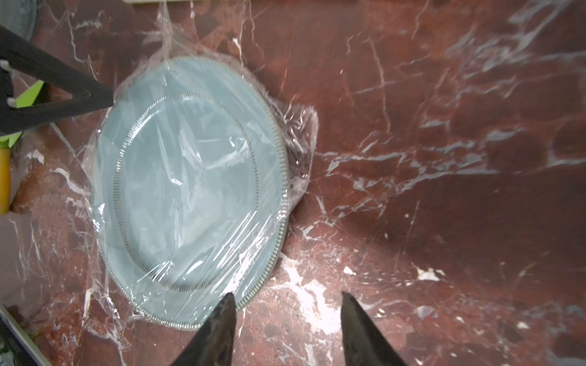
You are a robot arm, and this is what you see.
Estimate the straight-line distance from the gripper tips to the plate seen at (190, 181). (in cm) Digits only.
13.7

